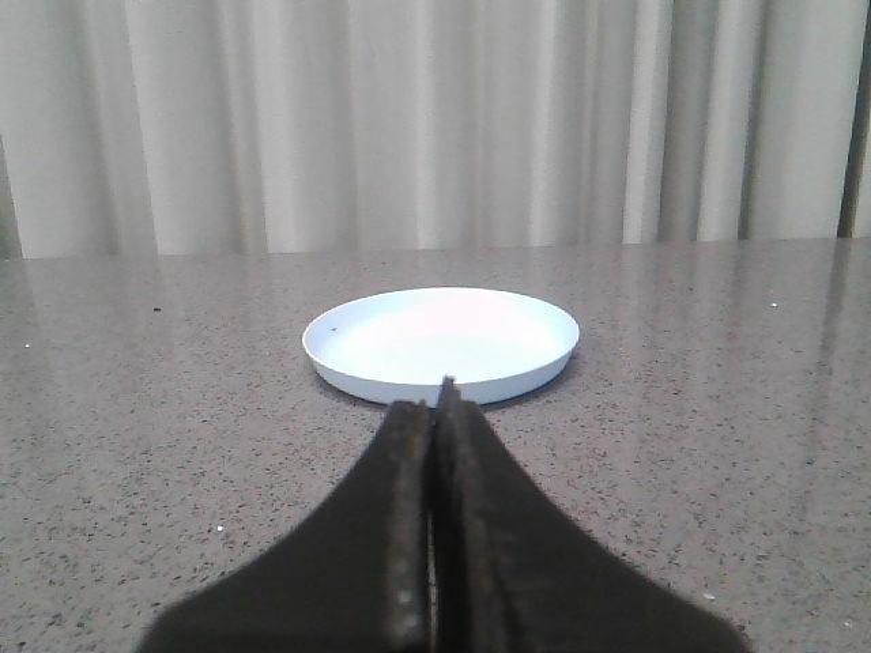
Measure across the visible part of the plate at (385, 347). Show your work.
True span: about 17.6 cm
Edge pixels: (305, 349), (577, 342)
Apparent span = sqrt((577 - 305)^2 + (349 - 342)^2) = 272 px
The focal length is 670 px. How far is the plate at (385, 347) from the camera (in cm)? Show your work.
Depth = focal length * true span / apparent span = 670 * 17.6 / 272 = 43.4 cm
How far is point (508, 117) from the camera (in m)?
0.742
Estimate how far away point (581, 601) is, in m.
0.063
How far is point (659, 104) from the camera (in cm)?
72.9
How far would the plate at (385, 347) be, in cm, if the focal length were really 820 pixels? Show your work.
Depth = focal length * true span / apparent span = 820 * 17.6 / 272 = 53.1 cm
